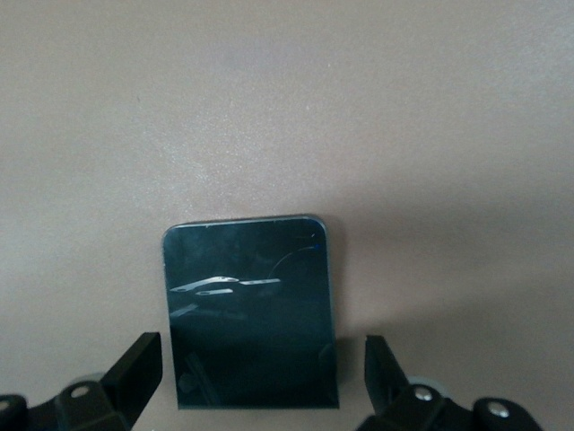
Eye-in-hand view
What offset, measured in the gripper's frame, separates the fingertips from the black phone near (247, 283), in inches? left: 0.3 inches; up: 1.3 inches; back: 0.4 inches
